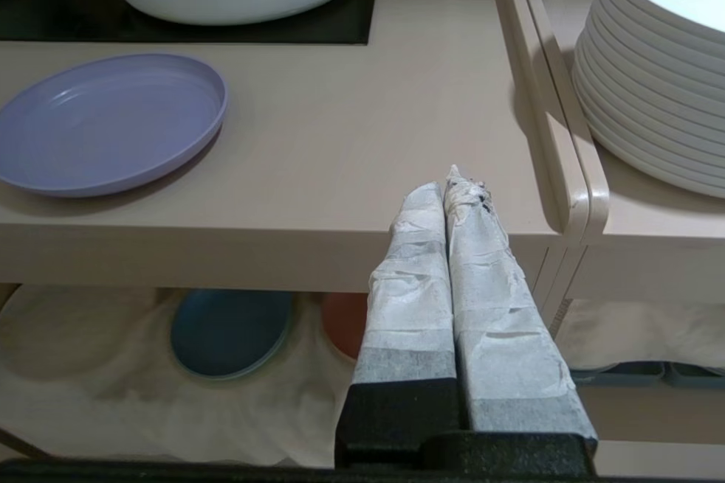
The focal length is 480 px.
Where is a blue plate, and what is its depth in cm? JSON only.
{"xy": [229, 321], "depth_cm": 70.3}
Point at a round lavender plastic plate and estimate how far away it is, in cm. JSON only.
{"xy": [105, 126], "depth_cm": 38.3}
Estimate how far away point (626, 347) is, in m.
0.61
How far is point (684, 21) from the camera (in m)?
0.28
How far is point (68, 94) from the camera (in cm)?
41.0
